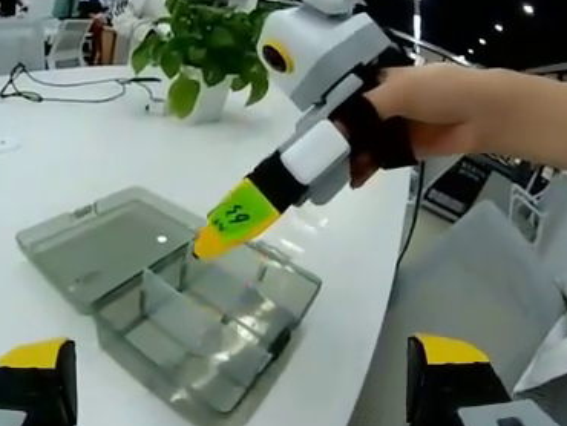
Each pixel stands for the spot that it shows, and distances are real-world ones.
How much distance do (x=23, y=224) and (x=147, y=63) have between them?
18.38 inches

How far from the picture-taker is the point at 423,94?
165 mm

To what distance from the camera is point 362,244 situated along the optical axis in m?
0.47

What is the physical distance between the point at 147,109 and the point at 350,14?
0.64 meters

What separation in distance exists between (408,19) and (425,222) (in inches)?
158.17

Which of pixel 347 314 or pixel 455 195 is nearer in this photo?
pixel 347 314

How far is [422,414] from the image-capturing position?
74 millimetres

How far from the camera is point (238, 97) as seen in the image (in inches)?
42.63

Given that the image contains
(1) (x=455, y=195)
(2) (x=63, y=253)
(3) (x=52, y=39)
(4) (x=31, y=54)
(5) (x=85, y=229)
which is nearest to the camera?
(2) (x=63, y=253)

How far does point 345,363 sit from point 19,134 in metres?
0.60

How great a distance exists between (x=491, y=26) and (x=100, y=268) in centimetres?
574.5

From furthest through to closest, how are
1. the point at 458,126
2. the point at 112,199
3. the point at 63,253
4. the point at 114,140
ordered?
the point at 114,140, the point at 112,199, the point at 63,253, the point at 458,126

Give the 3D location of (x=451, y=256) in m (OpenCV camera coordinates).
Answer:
(0.203, 0.053, 0.350)

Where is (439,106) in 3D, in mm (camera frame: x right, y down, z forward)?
(93, -60, 166)

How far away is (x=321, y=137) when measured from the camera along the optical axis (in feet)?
0.53

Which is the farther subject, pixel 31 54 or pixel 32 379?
pixel 31 54

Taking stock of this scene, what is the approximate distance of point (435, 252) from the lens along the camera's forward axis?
0.38 meters

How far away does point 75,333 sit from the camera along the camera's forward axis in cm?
19.8

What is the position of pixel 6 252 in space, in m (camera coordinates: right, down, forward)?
(-0.261, 0.041, 0.224)

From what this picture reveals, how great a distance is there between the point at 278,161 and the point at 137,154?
402 millimetres

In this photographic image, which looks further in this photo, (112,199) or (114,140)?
(114,140)

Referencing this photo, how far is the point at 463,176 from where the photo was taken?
2.62 meters

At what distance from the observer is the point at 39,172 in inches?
13.58
